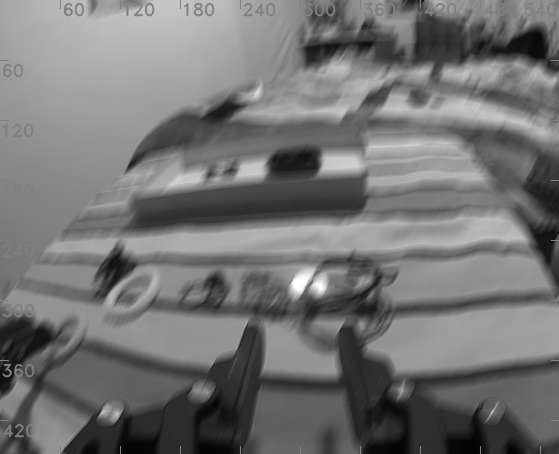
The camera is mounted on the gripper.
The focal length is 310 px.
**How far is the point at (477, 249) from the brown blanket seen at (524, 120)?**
72.6 centimeters

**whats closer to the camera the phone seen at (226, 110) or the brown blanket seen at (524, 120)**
the brown blanket

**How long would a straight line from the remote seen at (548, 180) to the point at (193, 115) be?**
100.1 centimeters

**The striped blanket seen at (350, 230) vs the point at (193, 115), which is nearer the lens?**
the striped blanket seen at (350, 230)

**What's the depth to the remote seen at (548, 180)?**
39.2 centimeters

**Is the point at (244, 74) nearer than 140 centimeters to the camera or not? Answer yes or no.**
no

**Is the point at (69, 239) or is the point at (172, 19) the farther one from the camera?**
the point at (172, 19)

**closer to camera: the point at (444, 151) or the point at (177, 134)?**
the point at (444, 151)

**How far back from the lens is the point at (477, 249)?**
20.1 centimeters

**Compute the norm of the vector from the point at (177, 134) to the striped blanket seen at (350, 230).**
79.2 centimeters

